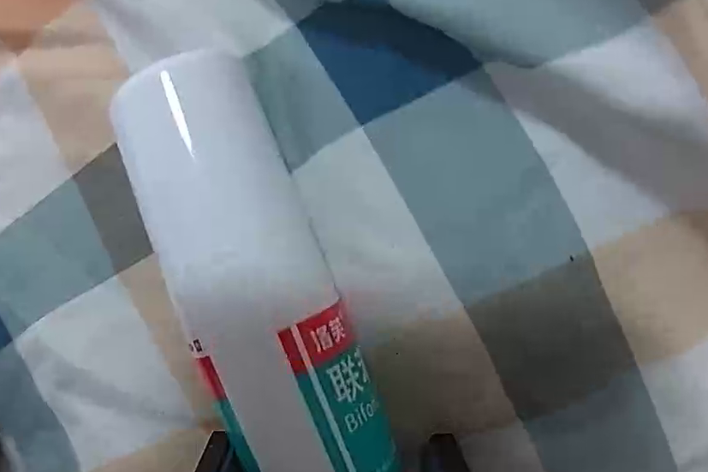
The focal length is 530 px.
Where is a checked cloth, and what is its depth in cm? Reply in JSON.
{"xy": [589, 227], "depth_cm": 10.7}
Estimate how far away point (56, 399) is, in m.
0.144
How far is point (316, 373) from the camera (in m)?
0.099
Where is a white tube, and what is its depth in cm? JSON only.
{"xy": [241, 261], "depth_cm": 9.6}
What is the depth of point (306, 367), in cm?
9.8
